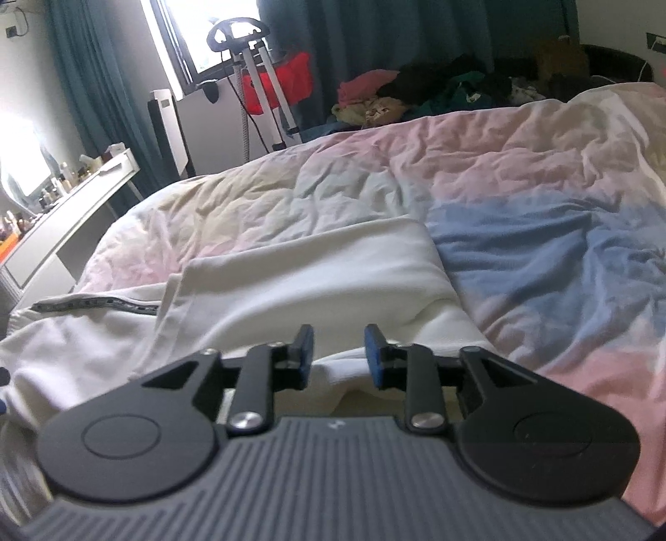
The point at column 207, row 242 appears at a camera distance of 0.448 metres.
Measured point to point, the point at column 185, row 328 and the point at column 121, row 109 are 1.848 metres apart.
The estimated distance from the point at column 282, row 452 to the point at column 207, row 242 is 0.448 metres.
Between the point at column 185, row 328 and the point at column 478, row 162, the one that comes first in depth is the point at column 185, row 328.
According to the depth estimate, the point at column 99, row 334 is 0.286 metres from the camera.
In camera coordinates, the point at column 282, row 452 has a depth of 0.048 metres.
